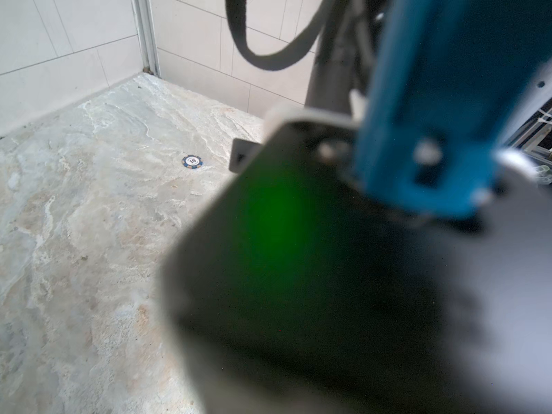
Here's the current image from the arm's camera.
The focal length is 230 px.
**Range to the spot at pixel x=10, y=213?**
Roughly 35.4 cm.

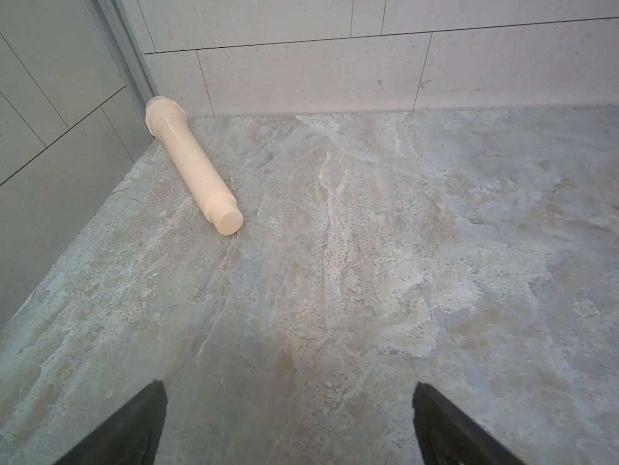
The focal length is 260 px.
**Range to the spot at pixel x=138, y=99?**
Roughly 39.0 cm.

